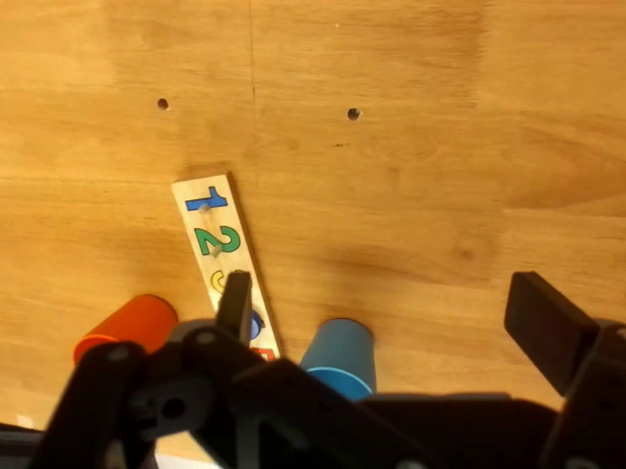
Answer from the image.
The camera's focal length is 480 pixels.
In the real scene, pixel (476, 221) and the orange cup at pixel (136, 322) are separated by 0.316 meters, point to point.
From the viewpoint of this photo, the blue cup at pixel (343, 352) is 0.404 meters away.
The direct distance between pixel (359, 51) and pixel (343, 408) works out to 0.317 meters.
